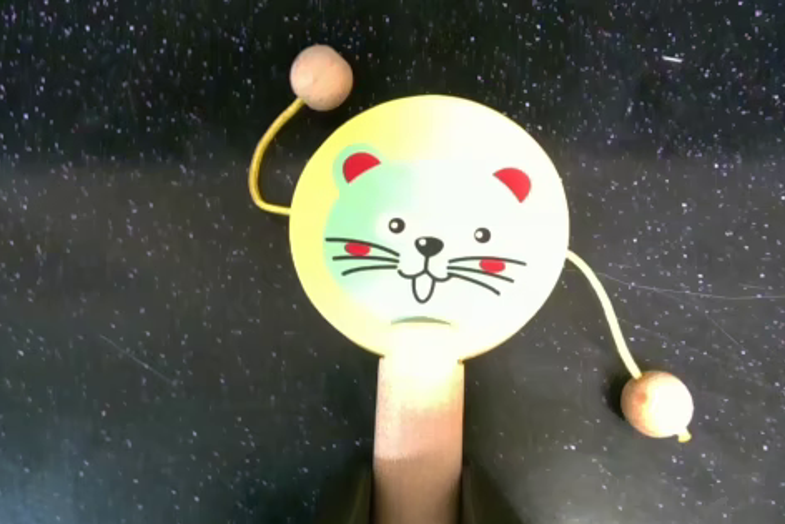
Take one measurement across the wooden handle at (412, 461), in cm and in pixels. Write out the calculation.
Physical span ≈ 1.4 cm
Edges: (375, 460), (461, 463)
Span in pixels = sqrt((461 - 375)^2 + (463 - 460)^2) = 86 px
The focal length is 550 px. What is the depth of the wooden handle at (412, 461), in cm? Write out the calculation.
Depth = focal length * physical span / span in pixels = 550 * 1.4 / 86 = 9.0 cm
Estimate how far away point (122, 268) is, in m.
0.108
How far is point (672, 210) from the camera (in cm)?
11.1
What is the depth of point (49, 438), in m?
0.102
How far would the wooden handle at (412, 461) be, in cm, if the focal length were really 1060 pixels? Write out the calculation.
Depth = focal length * physical span / span in pixels = 1060 * 1.4 / 86 = 17.3 cm
